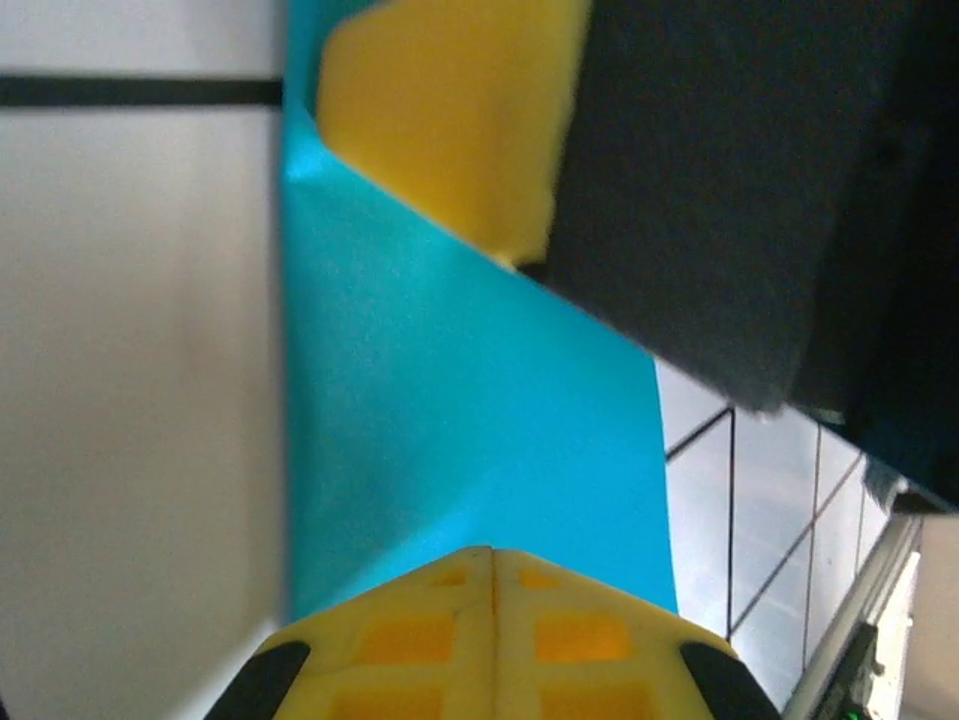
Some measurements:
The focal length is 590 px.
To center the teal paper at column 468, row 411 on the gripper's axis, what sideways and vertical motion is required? 3 millimetres to the left and 12 millimetres up, then it's aligned.
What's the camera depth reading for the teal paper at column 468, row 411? Close to 116 millimetres.
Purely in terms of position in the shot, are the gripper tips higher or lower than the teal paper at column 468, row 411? The gripper tips are lower in the shot.
